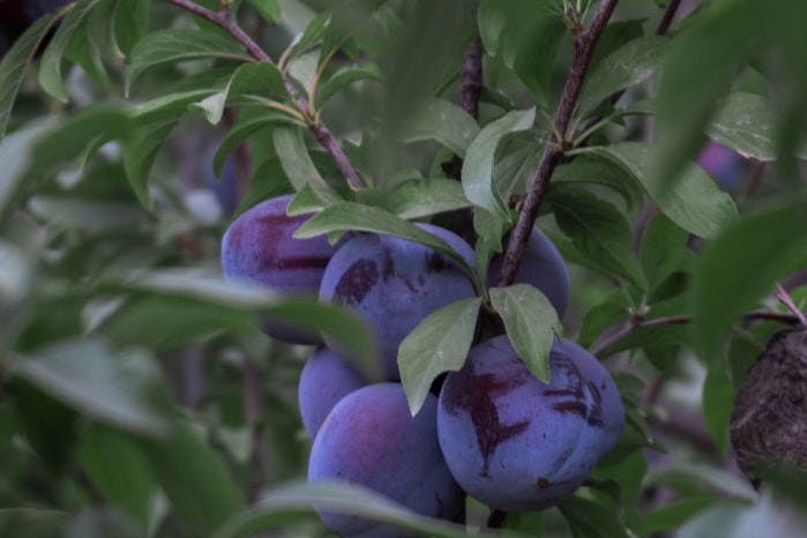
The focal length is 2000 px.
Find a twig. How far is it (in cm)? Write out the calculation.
Position in the image: (675, 321)
Edges: (590, 351), (791, 314)
Apparent size = √((791 - 590)² + (351 - 314)²) = 204 px
Real size ≈ 6.1 cm
Depth = focal length × real size / apparent size = 2000 × 6.1 / 204 = 59.8 cm
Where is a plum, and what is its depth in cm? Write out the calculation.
Position in the image: (528, 424)
Edges: (442, 445), (620, 403)
Apparent size = √((620 - 442)² + (445 - 403)²) = 183 px
Real size ≈ 4.7 cm
Depth = focal length × real size / apparent size = 2000 × 4.7 / 183 = 51.4 cm
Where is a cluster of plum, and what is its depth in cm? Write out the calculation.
Position in the image: (471, 404)
Edges: (229, 228), (575, 487)
Apparent size = √((575 - 229)² + (487 - 228)²) = 432 px
Real size ≈ 11.4 cm
Depth = focal length × real size / apparent size = 2000 × 11.4 / 432 = 52.8 cm
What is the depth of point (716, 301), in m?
0.374
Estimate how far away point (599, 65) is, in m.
0.532
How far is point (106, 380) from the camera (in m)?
0.334
